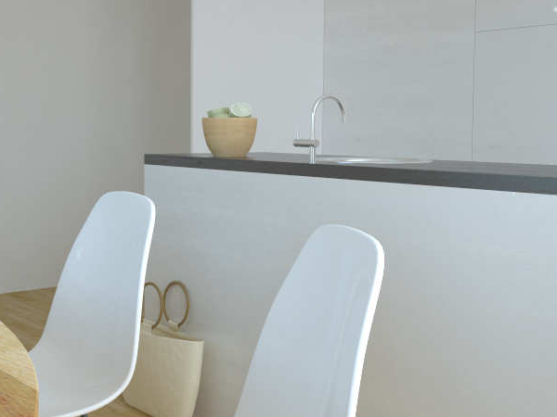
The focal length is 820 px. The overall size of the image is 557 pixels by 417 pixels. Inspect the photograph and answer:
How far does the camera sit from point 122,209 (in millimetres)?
1967

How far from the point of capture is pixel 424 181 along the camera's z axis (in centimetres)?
215

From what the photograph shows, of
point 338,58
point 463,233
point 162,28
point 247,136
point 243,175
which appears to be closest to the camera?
point 463,233

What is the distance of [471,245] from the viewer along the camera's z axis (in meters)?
2.05

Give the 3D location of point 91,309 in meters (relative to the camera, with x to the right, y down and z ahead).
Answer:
(-0.45, 0.24, 1.99)

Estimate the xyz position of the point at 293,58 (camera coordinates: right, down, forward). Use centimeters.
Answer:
(9, -88, 481)

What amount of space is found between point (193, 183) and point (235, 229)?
283mm

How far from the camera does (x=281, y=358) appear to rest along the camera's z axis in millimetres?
1412

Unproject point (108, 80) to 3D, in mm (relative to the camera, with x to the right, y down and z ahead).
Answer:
(-1152, -870, 5534)

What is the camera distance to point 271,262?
2.64 meters

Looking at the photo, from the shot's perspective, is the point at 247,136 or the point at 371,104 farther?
the point at 371,104

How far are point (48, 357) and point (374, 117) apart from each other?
3013 millimetres

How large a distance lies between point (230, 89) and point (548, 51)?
1680 millimetres

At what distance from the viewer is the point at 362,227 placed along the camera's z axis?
233 cm

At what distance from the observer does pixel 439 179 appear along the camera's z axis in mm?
2110

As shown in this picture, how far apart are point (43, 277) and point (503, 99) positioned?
311 cm

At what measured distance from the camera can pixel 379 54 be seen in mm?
4626

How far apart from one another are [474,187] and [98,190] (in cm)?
392

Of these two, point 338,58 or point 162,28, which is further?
point 162,28

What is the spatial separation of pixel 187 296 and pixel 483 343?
49.9 inches

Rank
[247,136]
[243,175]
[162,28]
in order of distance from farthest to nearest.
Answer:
[162,28]
[247,136]
[243,175]

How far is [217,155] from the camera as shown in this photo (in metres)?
3.01
